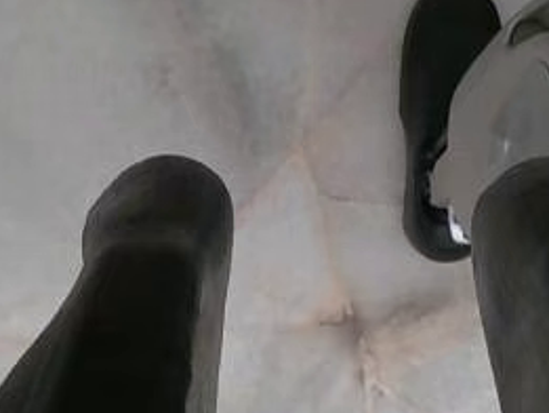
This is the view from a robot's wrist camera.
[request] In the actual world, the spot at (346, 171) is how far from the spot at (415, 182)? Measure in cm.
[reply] 4.9 centimetres
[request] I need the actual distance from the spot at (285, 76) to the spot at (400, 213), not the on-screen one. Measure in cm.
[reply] 12.6 centimetres
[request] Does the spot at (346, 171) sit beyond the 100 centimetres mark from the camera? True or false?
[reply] False
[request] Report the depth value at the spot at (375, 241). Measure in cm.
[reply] 60.2 centimetres
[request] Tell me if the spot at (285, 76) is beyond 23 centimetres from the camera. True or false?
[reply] True
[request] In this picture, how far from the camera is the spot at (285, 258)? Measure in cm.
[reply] 61.0 centimetres
